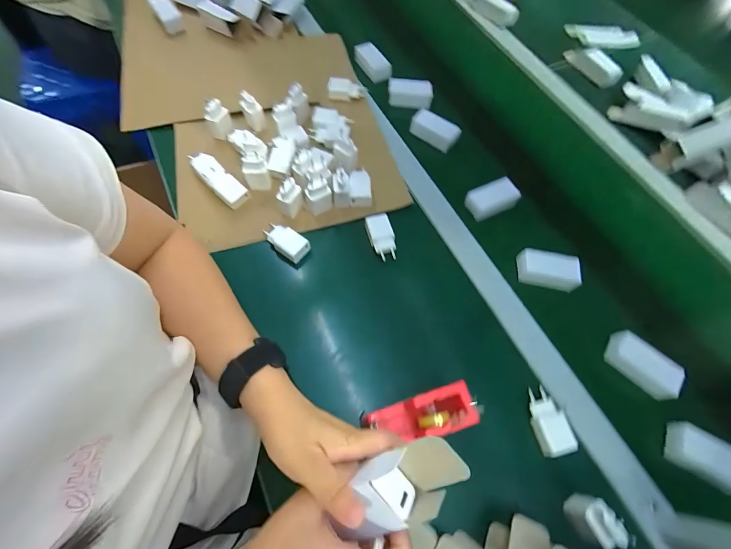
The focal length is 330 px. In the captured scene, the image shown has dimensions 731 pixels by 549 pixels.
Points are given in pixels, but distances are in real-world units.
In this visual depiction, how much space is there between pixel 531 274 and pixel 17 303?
1.963ft

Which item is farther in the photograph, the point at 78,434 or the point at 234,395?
the point at 234,395

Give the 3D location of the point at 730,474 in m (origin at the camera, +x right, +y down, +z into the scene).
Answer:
(0.472, 0.258, 0.429)

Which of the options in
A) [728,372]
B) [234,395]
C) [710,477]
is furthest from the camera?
[728,372]

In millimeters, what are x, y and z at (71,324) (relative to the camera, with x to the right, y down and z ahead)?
(-138, 23, 155)

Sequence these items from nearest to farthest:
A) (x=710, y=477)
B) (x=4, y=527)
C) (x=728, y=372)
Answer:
(x=4, y=527) < (x=710, y=477) < (x=728, y=372)

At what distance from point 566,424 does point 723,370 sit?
1.462 ft

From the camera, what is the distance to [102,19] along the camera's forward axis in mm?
918

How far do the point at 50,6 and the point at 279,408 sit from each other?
1.308 metres

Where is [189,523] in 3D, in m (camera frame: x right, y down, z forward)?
(-0.152, 0.215, 0.287)

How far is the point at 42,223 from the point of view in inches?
6.19

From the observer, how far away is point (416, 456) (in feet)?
0.796

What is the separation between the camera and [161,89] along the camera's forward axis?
0.891 meters

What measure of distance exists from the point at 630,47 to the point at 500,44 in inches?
15.27

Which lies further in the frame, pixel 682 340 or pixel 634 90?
pixel 634 90

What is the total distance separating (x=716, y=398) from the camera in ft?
2.042

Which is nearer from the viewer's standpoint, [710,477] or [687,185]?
[710,477]

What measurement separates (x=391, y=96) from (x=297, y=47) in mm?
279

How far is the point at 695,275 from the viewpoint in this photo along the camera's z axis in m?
0.653

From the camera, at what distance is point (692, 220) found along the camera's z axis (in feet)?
2.134

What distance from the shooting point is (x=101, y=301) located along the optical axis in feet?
0.556

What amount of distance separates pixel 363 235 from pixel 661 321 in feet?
2.133

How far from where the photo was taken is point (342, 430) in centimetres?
26.2
